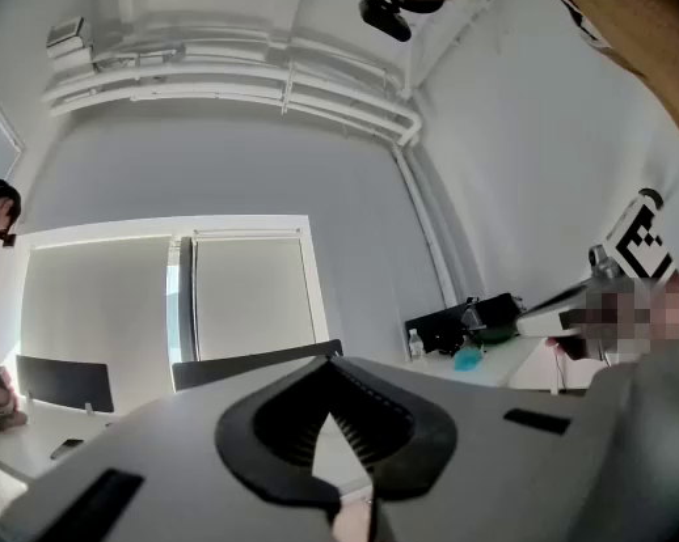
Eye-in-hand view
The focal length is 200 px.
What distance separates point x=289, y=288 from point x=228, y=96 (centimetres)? 155.4
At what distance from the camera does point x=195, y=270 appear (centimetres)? 101.5
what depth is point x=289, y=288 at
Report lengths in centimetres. 123.7
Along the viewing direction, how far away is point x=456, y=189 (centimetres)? 179.0
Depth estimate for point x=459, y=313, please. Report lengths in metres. 1.165
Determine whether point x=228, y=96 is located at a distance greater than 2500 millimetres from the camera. No
